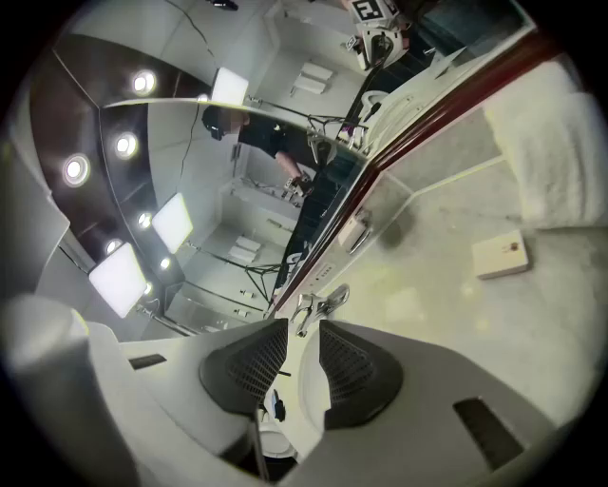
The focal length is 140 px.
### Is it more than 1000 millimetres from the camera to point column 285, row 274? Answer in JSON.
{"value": true}

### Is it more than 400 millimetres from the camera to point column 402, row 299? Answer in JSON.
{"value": false}

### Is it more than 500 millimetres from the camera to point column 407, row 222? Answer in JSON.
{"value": false}

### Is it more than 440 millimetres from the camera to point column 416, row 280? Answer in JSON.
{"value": false}

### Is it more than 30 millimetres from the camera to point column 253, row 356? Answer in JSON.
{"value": true}

